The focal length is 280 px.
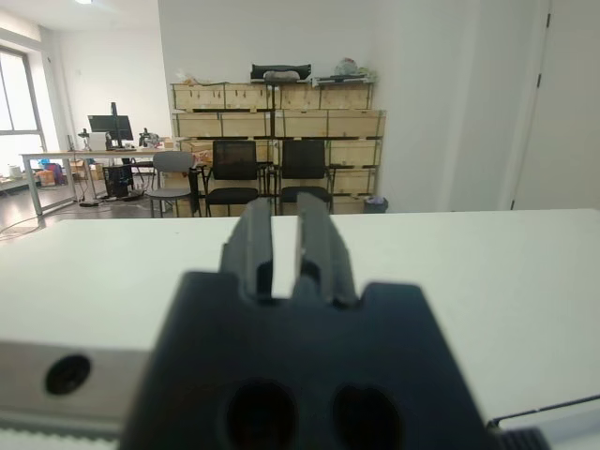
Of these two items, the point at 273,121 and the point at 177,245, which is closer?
the point at 177,245

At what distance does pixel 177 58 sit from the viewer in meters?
2.687

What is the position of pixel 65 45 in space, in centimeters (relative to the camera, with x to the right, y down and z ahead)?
(-331.3, -274.9, 409.6)

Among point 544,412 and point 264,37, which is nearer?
point 544,412

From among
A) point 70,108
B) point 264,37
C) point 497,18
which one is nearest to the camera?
point 497,18

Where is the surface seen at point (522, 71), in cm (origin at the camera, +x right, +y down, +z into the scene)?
(185.0, -119.8, 208.7)

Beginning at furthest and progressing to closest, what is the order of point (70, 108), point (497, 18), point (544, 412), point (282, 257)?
point (70, 108)
point (497, 18)
point (282, 257)
point (544, 412)

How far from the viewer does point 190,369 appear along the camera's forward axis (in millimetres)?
45

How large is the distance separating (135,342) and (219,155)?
8.032ft

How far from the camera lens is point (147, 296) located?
0.344 meters

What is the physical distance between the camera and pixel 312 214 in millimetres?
98

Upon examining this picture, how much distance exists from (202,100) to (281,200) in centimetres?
129.4

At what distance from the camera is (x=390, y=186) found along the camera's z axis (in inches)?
106.72

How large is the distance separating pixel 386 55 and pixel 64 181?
4.957m

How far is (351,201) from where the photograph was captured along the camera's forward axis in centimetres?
288.0

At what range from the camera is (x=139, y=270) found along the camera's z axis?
16.19 inches

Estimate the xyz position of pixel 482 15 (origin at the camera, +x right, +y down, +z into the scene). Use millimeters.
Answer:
(1511, -1605, 2045)

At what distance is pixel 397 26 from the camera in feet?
7.366

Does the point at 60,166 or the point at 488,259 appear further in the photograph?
the point at 60,166

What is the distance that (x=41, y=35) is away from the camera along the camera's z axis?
394.5 centimetres

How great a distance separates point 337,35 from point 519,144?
1.878 meters

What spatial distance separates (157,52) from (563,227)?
4934mm

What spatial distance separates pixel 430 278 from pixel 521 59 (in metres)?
2.693
